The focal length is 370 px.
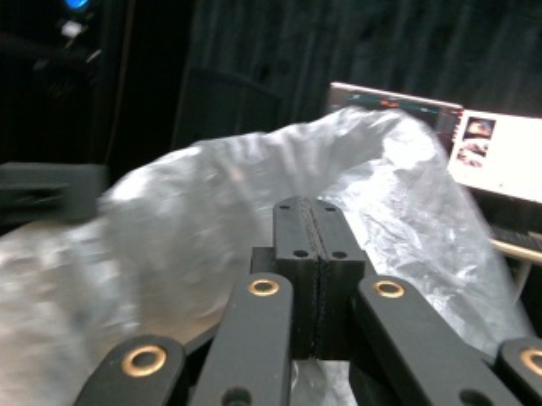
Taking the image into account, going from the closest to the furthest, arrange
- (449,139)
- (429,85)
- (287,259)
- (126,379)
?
(126,379) → (287,259) → (449,139) → (429,85)

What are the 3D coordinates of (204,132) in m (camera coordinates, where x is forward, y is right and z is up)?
(1.566, -0.284, 0.299)

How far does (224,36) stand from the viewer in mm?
2224

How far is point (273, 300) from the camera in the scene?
66 millimetres

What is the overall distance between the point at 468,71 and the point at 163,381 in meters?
2.158

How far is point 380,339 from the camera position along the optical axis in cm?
6.1

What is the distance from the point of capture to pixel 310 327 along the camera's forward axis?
0.080m

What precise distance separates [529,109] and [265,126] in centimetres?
128.9

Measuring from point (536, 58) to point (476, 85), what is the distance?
0.886 feet

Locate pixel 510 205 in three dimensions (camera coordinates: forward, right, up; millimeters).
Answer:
(1773, 1164, -12)

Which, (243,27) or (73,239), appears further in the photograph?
(243,27)

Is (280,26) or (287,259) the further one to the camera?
(280,26)

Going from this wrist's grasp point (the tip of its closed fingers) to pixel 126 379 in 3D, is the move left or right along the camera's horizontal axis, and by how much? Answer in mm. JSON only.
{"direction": "left", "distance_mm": 29}

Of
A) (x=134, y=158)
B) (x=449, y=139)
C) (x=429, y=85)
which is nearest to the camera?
(x=134, y=158)

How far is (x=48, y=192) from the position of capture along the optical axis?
15.6 centimetres

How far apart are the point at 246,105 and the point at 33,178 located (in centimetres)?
148.3

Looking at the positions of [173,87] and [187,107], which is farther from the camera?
[187,107]

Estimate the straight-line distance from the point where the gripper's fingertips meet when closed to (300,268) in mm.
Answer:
35

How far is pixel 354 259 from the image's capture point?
3.07 inches

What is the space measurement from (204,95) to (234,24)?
3.020 feet

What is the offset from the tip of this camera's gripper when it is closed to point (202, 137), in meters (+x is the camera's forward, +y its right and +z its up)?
(1.460, -0.302, 0.285)

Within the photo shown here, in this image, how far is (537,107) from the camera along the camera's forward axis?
1.747 m

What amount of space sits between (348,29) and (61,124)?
1513mm

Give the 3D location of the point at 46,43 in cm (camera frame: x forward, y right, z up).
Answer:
(121.1, -74.3, 53.0)

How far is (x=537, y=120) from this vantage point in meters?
1.503

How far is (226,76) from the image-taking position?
59.34 inches

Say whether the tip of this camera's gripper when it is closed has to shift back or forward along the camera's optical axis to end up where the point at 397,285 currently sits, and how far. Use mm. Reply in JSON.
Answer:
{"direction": "back", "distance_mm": 40}
